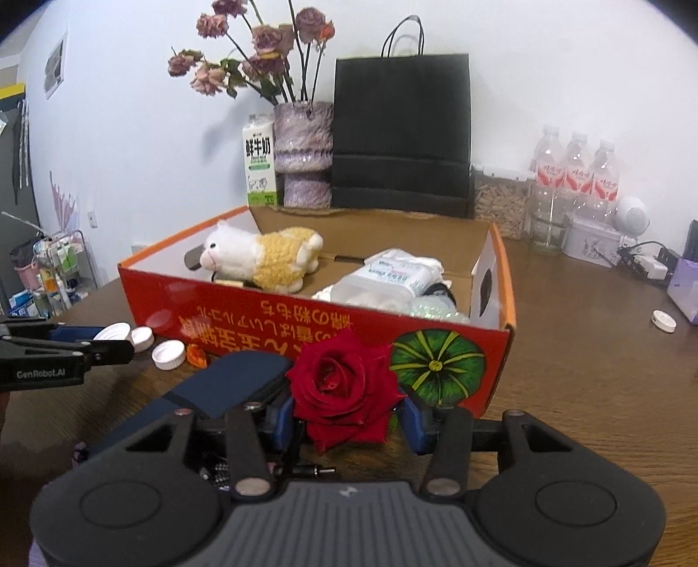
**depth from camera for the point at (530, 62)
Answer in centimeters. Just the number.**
41.2

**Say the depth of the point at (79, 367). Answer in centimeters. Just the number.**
14.1

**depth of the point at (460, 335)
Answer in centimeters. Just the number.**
16.1

